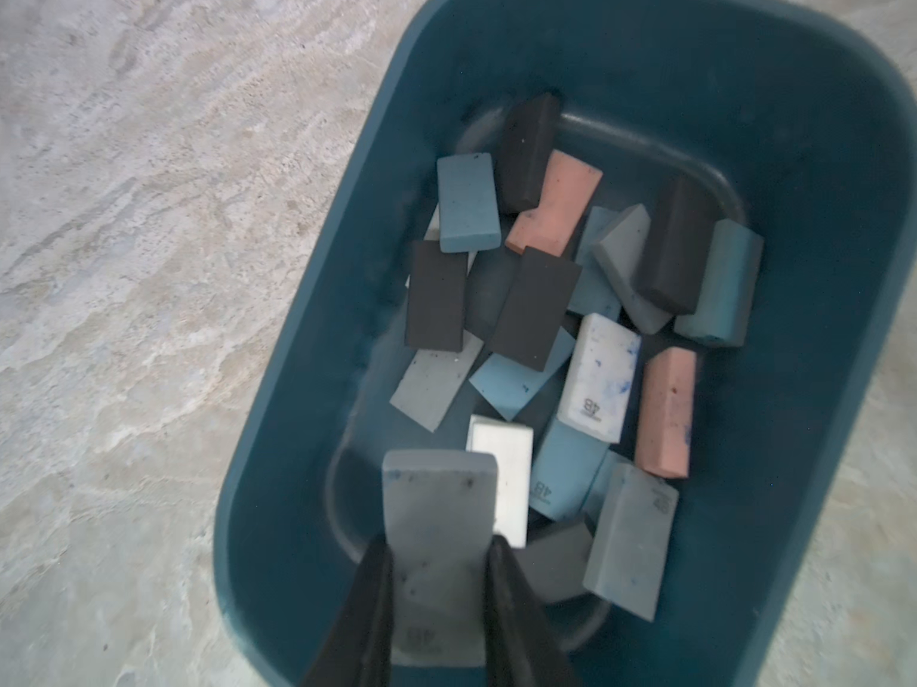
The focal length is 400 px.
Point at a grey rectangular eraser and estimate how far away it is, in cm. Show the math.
Location: (439, 498)
Opposite edges: (393, 558), (485, 558)
Size in pixels = 485 − 393 = 92 px
True size ≈ 2.0 cm
Distance = focal length × true size / size in pixels = 400 × 2.0 / 92 = 8.7 cm
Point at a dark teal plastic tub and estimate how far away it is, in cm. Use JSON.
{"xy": [825, 95], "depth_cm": 12.9}
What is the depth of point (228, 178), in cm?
21.6
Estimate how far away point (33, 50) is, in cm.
23.9
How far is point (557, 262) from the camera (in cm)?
16.7
